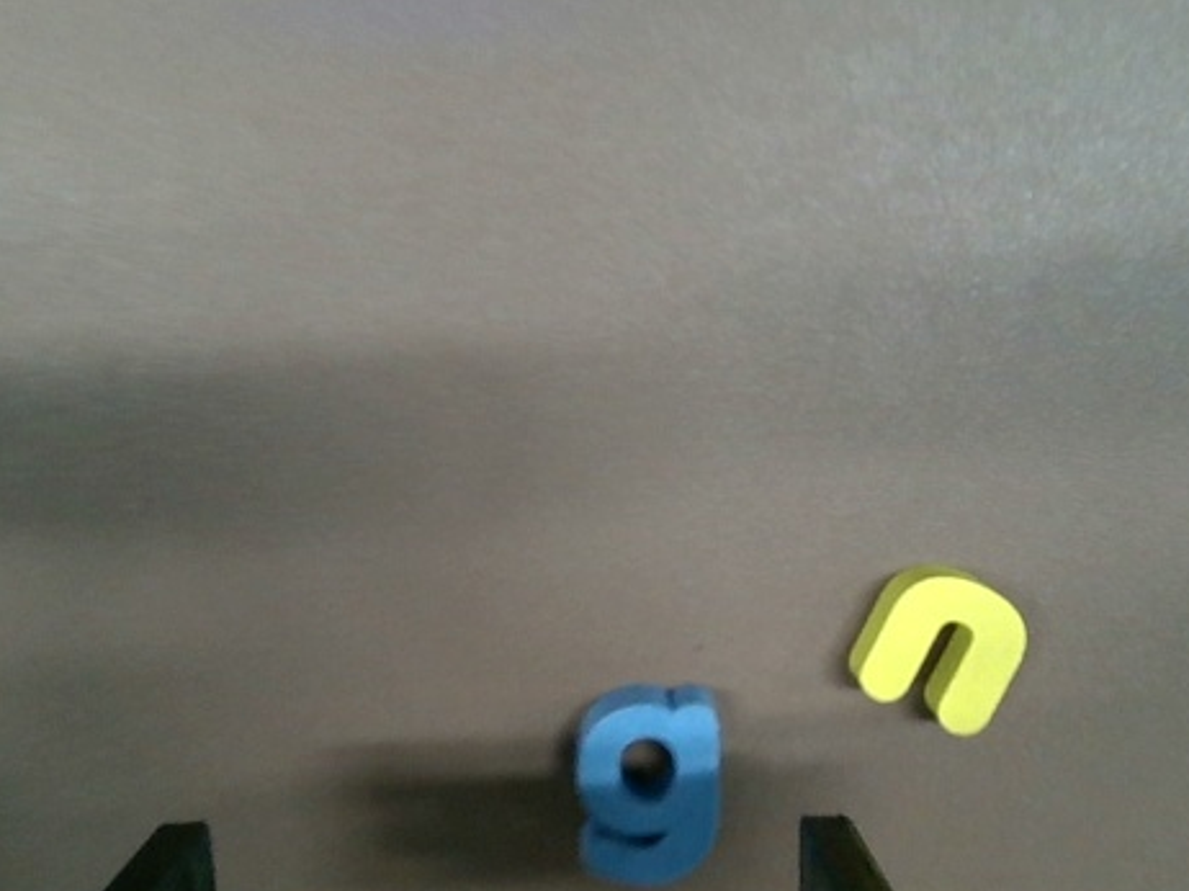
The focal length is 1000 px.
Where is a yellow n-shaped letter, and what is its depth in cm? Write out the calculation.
Pixel: (932, 596)
Edge pixels: (872, 613), (1011, 682)
Size in pixels = √((1011 − 872)² + (682 − 613)²) = 155 px
True size ≈ 2.5 cm
Depth = focal length × true size / size in pixels = 1000 × 2.5 / 155 = 16.1 cm
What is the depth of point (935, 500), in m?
0.16
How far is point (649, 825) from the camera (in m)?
0.16
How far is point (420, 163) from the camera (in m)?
0.16
